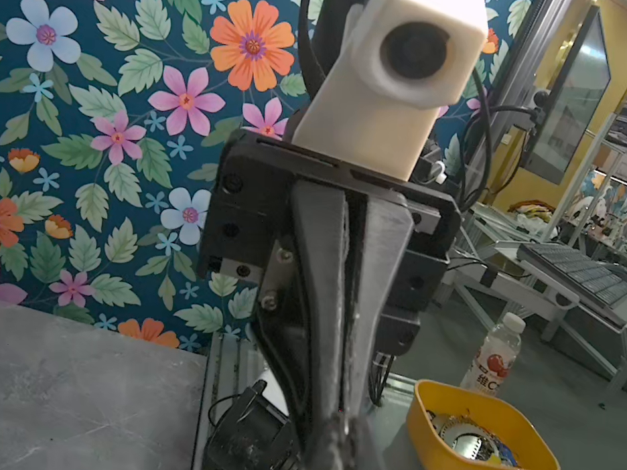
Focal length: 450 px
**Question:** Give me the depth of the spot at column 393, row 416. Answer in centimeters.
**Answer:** It's about 78.3 cm away.

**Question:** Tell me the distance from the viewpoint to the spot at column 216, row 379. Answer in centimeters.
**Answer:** It's about 70.2 cm away.

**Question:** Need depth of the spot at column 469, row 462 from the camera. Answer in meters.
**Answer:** Its depth is about 0.657 m.

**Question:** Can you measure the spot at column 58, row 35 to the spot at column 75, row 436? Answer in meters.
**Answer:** I'd say 0.468 m.

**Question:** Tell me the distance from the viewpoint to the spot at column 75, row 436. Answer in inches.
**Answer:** The depth is 21.4 in.

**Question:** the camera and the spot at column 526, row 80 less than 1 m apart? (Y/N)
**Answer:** Y

